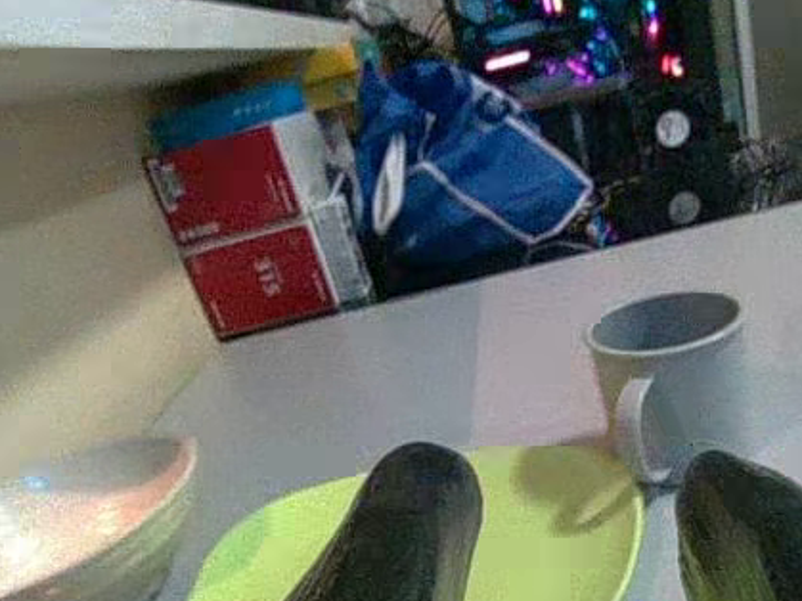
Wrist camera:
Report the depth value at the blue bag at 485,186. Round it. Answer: 88 cm
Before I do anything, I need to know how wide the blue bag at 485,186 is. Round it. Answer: 24 cm
